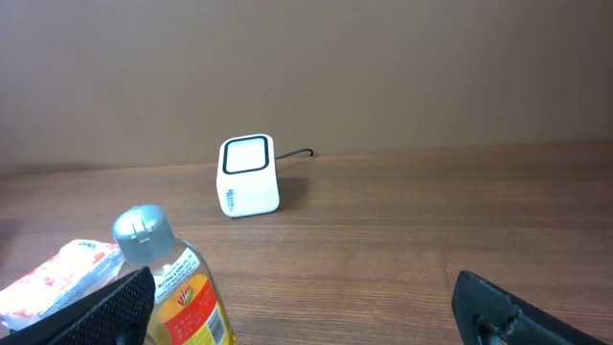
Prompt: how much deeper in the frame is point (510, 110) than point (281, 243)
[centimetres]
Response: approx. 12.9 cm

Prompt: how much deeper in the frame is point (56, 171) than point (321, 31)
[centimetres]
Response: approx. 25.2 cm

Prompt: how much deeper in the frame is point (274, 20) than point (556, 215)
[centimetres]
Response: approx. 14.8 cm

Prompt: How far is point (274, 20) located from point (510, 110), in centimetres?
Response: approx. 43.5 cm

